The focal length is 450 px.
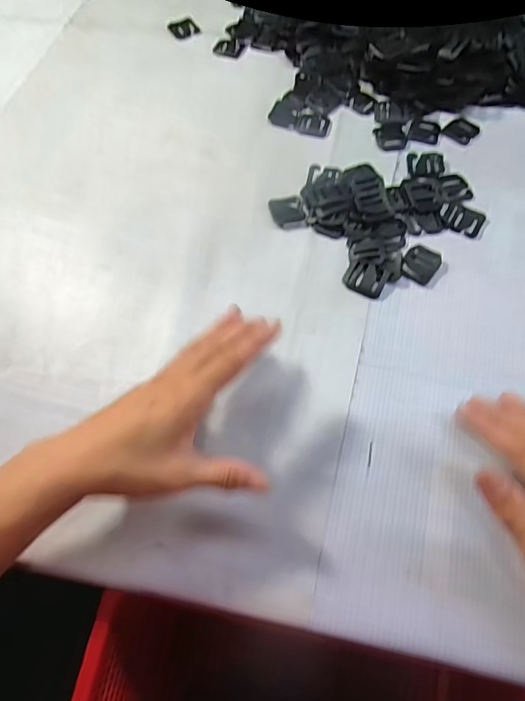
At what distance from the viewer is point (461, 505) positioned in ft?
1.00

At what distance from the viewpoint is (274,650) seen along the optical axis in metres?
0.40

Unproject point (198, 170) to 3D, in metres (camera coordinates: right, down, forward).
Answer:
(-0.065, -0.182, 0.455)

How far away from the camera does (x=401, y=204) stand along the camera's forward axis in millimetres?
414

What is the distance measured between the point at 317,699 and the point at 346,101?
1.900ft

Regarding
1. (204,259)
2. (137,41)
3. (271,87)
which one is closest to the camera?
(204,259)

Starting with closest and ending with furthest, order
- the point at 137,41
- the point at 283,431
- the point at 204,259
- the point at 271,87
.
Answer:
the point at 283,431
the point at 204,259
the point at 271,87
the point at 137,41

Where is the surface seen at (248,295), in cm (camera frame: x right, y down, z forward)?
(-1.2, -4.7, 38.5)

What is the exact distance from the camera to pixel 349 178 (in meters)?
0.43

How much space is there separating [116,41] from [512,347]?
583mm

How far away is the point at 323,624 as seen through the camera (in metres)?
0.27

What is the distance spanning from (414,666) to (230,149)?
0.51m

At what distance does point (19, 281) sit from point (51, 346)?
0.08m

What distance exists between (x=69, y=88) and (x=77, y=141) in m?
0.10

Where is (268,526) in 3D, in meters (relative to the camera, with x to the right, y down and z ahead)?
(0.004, 0.117, 0.299)

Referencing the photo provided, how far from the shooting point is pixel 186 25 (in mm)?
566

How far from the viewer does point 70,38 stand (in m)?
0.57

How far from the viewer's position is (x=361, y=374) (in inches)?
13.73

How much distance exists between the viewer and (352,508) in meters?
0.30

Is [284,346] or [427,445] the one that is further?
[284,346]

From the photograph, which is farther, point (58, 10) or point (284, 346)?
point (58, 10)

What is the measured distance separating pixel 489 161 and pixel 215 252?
0.29 meters

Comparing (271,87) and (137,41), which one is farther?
(137,41)
